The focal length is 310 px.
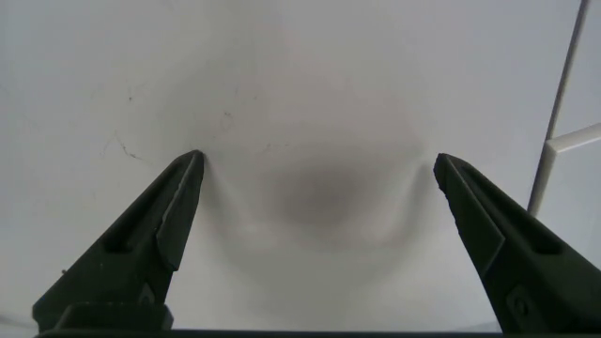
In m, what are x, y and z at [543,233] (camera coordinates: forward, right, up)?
(0.082, 0.066, -0.018)

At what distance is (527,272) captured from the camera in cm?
7.7

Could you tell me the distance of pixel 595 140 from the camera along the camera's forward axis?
13.7 cm

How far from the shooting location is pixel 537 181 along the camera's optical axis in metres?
0.155

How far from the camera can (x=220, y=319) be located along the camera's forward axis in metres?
0.199

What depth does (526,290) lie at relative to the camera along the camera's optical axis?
7.6cm

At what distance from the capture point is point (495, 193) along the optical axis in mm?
98

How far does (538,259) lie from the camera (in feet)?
0.249

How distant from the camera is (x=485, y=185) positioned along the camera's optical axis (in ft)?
0.335

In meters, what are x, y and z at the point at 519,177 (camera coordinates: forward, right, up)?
(0.150, 0.109, -0.005)

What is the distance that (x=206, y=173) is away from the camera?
0.141 metres
